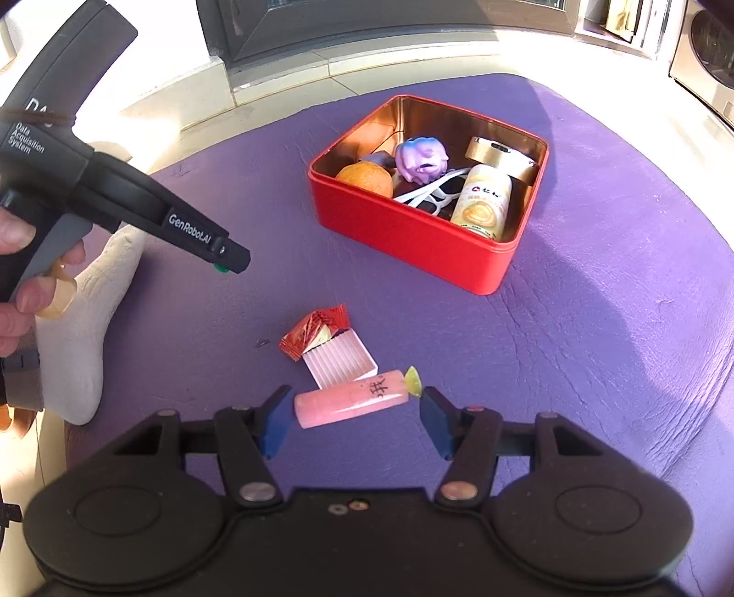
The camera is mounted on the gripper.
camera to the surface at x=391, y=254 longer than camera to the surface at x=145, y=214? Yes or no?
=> yes
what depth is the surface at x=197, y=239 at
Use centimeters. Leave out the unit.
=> 12.8
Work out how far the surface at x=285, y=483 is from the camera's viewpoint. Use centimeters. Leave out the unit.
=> 20.4
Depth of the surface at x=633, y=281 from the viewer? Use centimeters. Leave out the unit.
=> 26.2
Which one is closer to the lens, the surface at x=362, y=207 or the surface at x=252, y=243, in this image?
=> surface at x=362, y=207
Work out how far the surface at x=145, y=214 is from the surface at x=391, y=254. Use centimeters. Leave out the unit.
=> 20.8
